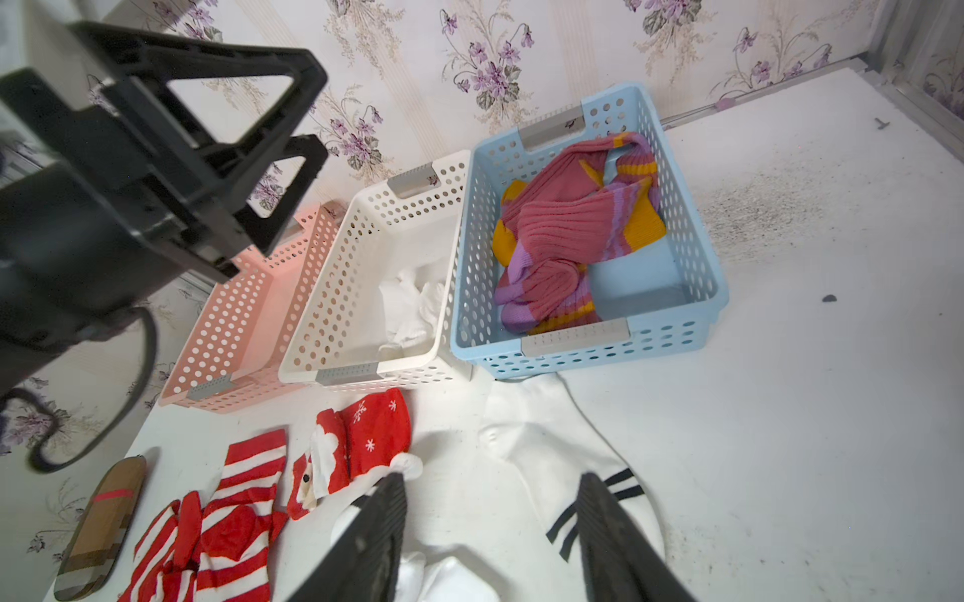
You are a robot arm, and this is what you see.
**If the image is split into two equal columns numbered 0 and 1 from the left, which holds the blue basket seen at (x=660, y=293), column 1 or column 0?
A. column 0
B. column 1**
B. column 1

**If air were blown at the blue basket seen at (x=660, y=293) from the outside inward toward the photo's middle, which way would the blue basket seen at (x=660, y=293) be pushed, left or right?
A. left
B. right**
A. left

